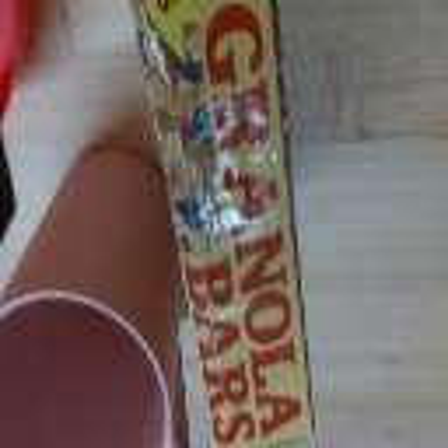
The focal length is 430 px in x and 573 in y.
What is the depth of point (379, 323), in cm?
25.2
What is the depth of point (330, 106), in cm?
21.0
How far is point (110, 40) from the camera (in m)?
0.202
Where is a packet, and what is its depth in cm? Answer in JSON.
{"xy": [236, 229], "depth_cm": 11.5}
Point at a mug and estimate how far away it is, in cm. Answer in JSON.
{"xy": [89, 334], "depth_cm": 22.0}
